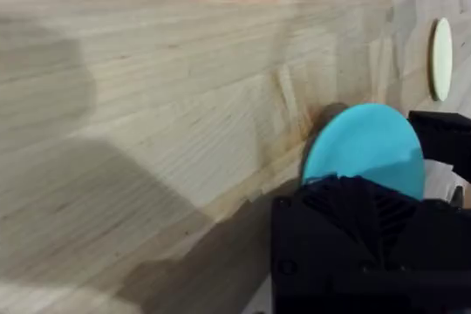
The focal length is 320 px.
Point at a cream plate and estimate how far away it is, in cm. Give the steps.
Location: (440, 59)
Edges: (441, 18), (441, 100)
Apparent span = 100 - 18 = 82 px
Real span: about 11.1 cm
Distance from the camera = focal length * real span / apparent span = 320 * 11.1 / 82 = 43.3 cm
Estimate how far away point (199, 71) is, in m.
0.13
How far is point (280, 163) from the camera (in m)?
0.18
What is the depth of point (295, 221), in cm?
15.0
